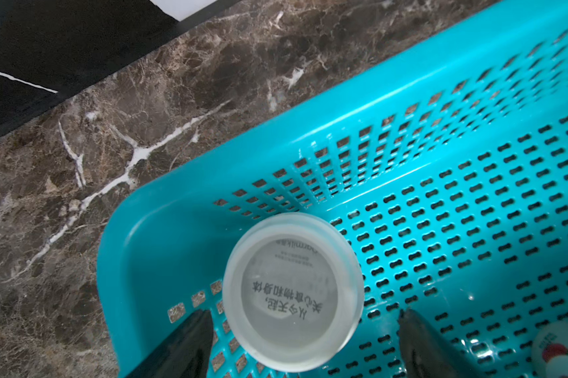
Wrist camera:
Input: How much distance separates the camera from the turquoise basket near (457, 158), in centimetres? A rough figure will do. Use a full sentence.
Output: Measured from the camera, the turquoise basket near (457, 158) is 17 cm away.
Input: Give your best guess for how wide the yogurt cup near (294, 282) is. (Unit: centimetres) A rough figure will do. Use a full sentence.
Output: Edge to edge, the yogurt cup near (294, 282) spans 7 cm.
